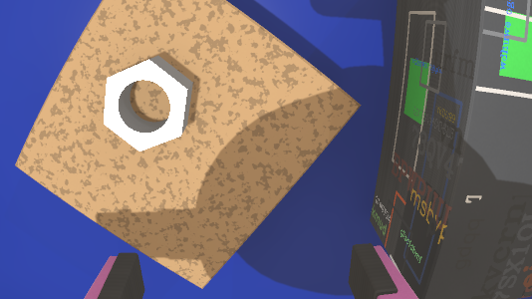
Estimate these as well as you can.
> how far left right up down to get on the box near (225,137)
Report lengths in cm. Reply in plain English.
For a straight-on approach to the box near (225,137), shift the end effector 1 cm to the left and 4 cm up.
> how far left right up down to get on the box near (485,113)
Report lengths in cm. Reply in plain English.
For a straight-on approach to the box near (485,113), shift the end effector 7 cm to the right and 6 cm up.
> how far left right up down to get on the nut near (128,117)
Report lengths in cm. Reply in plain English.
For a straight-on approach to the nut near (128,117), shift the end effector 4 cm to the left and 5 cm up.
